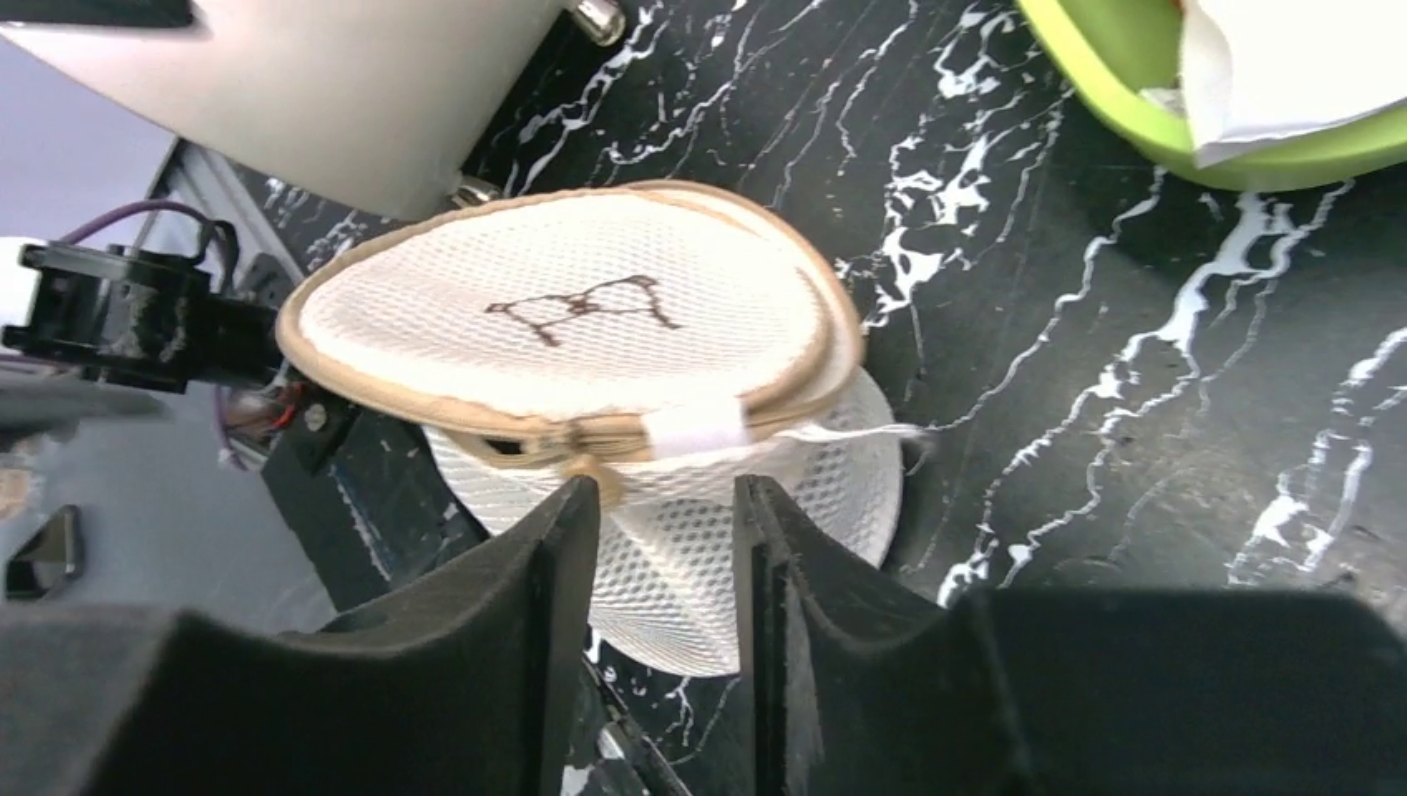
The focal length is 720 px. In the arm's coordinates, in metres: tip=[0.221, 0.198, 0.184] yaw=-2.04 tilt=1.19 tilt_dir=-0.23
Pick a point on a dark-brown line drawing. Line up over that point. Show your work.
Dark-brown line drawing: at (573, 305)
Where the gripper would land: (883, 530)
Error right in the picture ≈ -0.048 m
Error up in the picture ≈ 0.059 m
Picture right, in the arm's axes = (cos(yaw), sin(yaw)) = (cos(-2.04), sin(-2.04)) = (-0.452, -0.892)
Picture up, in the arm's axes = (-sin(yaw), cos(yaw)) = (0.892, -0.452)
Move = error right * picture right + error up * picture up = -0.048 * (-0.452, -0.892) + 0.059 * (0.892, -0.452) = (0.074, 0.016) m
Target = tip + move = (0.221, 0.198) + (0.074, 0.016) = (0.295, 0.214) m
Distance to move = sqrt(0.074^2 + 0.016^2) = 0.076 m
Lined up before the move (within 0.02 m)? 0.076 >= 0.02, so no
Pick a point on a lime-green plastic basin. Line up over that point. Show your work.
Lime-green plastic basin: at (1326, 158)
Where the gripper would land: (883, 530)
Error right in the picture ≈ 0.136 m
Error up in the picture ≈ 0.078 m
Picture right, in the arm's axes = (cos(yaw), sin(yaw)) = (cos(-2.04), sin(-2.04)) = (-0.452, -0.892)
Picture up, in the arm's axes = (-sin(yaw), cos(yaw)) = (0.892, -0.452)
Move = error right * picture right + error up * picture up = 0.136 * (-0.452, -0.892) + 0.078 * (0.892, -0.452) = (0.008, -0.157) m
Target = tip + move = (0.221, 0.198) + (0.008, -0.157) = (0.229, 0.041) m
Distance to move = sqrt(0.008^2 + (-0.157)^2) = 0.157 m
Lined up before the move (within 0.02 m)? 0.157 >= 0.02, so no
